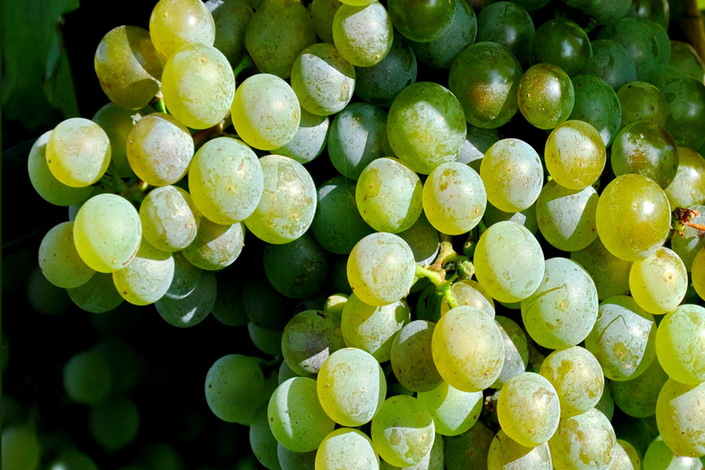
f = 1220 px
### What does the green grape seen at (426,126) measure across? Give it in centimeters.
around 1.3 centimeters

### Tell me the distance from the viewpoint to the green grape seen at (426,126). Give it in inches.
around 8.0 inches

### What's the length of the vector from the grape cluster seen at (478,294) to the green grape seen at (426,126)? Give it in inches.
around 1.1 inches

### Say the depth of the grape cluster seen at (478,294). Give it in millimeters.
around 202 millimeters

